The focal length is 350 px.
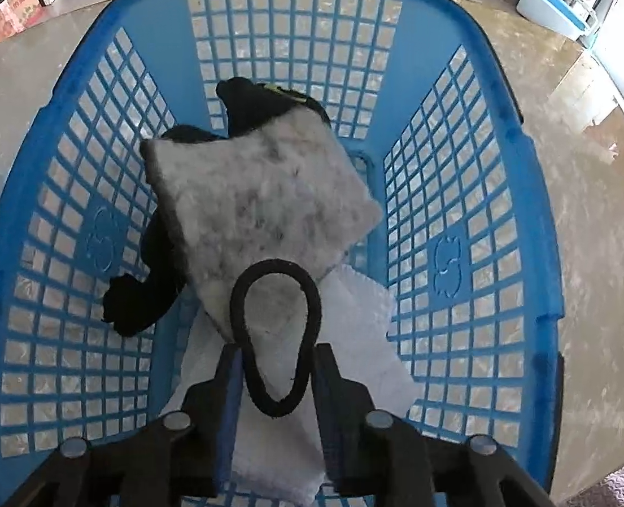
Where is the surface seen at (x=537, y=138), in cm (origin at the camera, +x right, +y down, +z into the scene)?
(22.4, -11.3, 27.3)

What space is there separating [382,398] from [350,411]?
0.267 feet

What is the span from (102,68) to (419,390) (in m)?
0.21

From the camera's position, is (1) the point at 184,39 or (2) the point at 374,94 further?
(2) the point at 374,94

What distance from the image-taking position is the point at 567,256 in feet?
0.77

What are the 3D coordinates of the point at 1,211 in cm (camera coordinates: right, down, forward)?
(-9.7, -1.5, 7.6)

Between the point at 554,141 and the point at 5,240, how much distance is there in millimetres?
412

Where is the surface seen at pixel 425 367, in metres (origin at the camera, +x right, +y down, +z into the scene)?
(0.057, 0.056, 0.159)

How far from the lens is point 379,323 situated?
6.61 inches

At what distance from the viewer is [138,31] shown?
0.430 ft

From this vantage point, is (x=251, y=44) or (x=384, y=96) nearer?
(x=251, y=44)

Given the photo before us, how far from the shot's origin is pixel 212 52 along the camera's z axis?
0.18 m

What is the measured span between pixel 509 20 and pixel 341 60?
0.38m

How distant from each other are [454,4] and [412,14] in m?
0.03

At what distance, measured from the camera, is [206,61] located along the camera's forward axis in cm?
18.0

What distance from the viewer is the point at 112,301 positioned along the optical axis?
0.14m

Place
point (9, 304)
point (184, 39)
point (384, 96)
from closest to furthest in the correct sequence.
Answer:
1. point (9, 304)
2. point (184, 39)
3. point (384, 96)

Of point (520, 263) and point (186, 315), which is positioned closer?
point (520, 263)

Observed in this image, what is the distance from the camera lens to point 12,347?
80mm

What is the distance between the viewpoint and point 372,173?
23.6 cm

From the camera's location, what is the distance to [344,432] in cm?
7.0

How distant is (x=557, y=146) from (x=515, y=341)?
286 millimetres

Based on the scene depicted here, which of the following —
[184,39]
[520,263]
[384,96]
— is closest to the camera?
[520,263]
